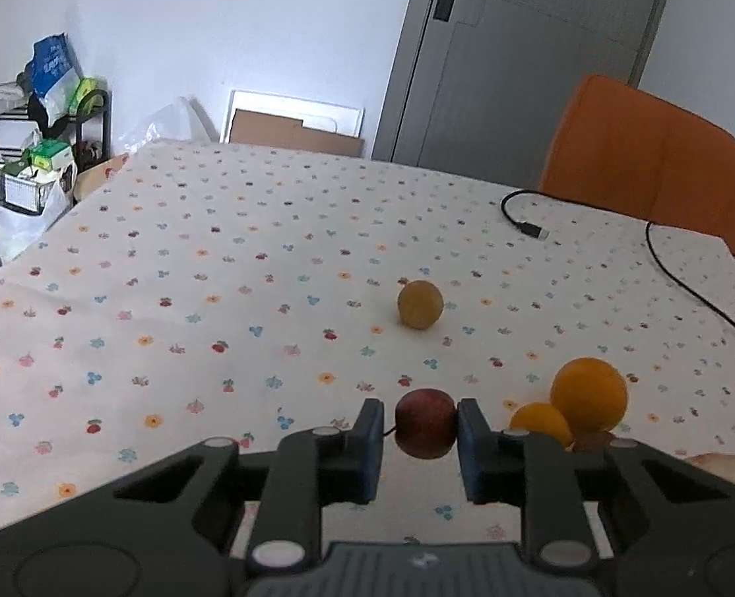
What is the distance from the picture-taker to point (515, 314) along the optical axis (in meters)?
0.29

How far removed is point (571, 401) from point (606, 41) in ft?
5.49

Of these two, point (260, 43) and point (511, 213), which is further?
point (260, 43)

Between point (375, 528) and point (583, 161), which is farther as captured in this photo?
point (583, 161)

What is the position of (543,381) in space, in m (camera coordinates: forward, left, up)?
(0.242, -0.091, -0.044)

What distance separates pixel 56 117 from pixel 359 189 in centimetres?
144.8

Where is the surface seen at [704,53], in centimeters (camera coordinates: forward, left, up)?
(110.2, -100.6, 76.0)

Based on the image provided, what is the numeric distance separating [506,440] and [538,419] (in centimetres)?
10.1

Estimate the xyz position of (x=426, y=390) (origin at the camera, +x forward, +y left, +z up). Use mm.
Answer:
(143, -17, -27)

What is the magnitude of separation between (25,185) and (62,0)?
0.71m

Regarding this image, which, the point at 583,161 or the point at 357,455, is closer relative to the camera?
the point at 357,455

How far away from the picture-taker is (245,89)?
1501mm

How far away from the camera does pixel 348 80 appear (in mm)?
1502

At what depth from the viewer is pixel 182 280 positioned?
25.8cm

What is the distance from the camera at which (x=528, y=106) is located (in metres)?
1.52

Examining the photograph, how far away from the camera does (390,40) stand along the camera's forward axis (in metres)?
1.43

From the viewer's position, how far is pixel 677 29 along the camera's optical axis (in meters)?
1.22

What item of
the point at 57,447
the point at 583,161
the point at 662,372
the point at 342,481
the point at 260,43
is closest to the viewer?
the point at 342,481

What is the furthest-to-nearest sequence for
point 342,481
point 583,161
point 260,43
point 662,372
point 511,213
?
1. point 260,43
2. point 583,161
3. point 511,213
4. point 662,372
5. point 342,481

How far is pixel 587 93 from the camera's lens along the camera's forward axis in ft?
2.04

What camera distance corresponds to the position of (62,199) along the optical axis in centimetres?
126.0

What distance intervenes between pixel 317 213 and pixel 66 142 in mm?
1451

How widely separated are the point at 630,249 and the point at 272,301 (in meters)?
0.35
